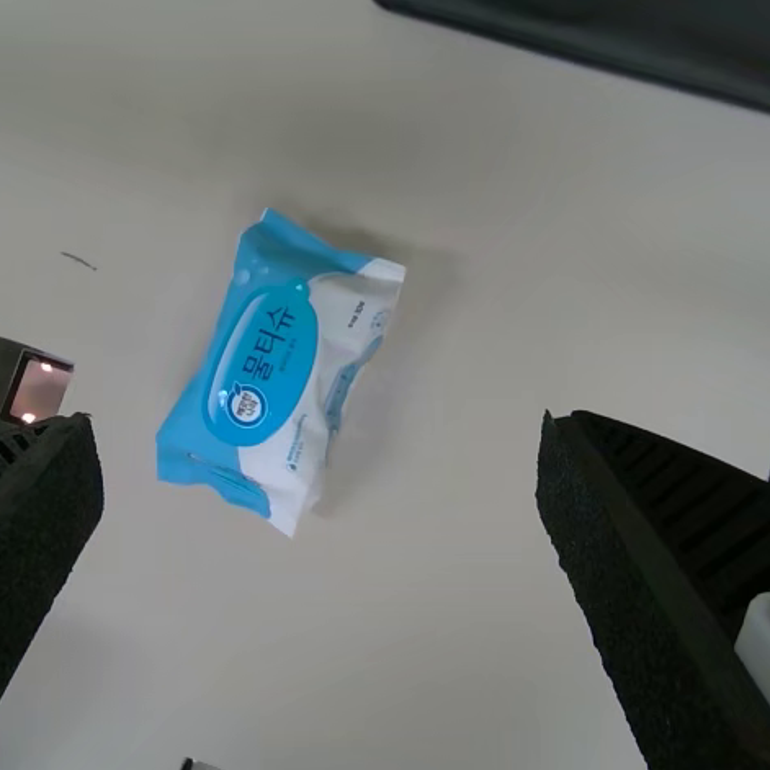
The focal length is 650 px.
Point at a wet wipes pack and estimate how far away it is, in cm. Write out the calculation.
Pixel: (250, 430)
Edges: (224, 498), (330, 247)
Span in pixels = √((330 - 224)² + (498 - 247)²) = 272 px
True span ≈ 13.9 cm
Distance = focal length × true span / span in pixels = 650 × 13.9 / 272 = 33.2 cm
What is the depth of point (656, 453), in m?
0.098
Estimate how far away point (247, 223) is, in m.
0.363
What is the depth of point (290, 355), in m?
0.302
